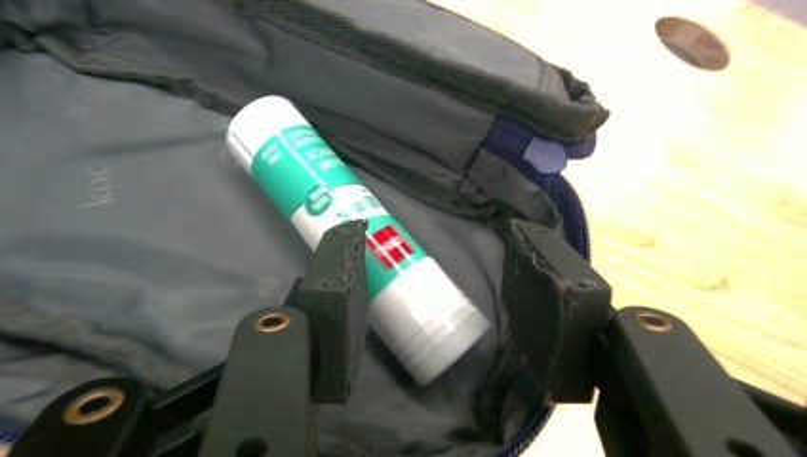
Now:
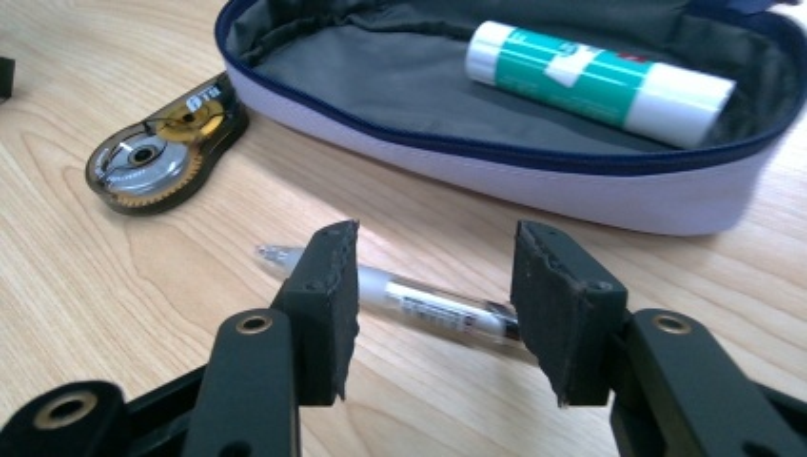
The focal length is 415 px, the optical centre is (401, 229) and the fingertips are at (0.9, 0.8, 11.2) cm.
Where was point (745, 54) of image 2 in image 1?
[537, 213]
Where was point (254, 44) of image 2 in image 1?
out of view
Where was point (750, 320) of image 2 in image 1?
out of view
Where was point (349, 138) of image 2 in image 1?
out of view
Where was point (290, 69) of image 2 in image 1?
out of view
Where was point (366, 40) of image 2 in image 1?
[69, 88]
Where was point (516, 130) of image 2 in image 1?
[269, 287]
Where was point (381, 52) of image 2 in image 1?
[93, 113]
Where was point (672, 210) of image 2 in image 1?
out of view
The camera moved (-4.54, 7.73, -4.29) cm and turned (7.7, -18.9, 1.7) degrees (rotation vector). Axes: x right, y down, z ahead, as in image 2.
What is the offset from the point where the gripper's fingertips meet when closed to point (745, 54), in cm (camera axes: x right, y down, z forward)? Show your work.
Same point in image 1: (537, 213)
Lens distortion: small
Without the rotation = (537, 213) rotated by (-7.7, 18.9, -1.7) degrees = (715, 265)
Shift in y = 265 - 54 = 211 px
Pixels from centre = 265 - 229 = 36 px
Depth = (focal length * move down - pixels from centre * move ahead) / shift = (415 * 7.73 - 36 * (-4.29)) / 211 = (3207.95 - (-154.44)) / 211 = 3362.39 / 211 = 15.9 cm
Right of the camera ~ 13.3 cm
Down from the camera ~ -6.8 cm
Offset = (right, down, depth) - fingertips = (13.3, -6.8, 15.9) - (0.9, 0.8, 11.2) = (12.4, -7.6, 4.7) cm
Between the fingers? no
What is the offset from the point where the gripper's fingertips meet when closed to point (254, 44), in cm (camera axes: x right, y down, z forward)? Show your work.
Same point in image 1: out of view, so can't triangulate
Depth by eye ~ 19.7 cm
Right of the camera ~ -7.1 cm
Down from the camera ~ -8.9 cm
Offset = (right, down, depth) - fingertips = (-7.1, -8.9, 19.7) - (0.9, 0.8, 11.2) = (-8.0, -9.7, 8.5) cm
Between the fingers? no
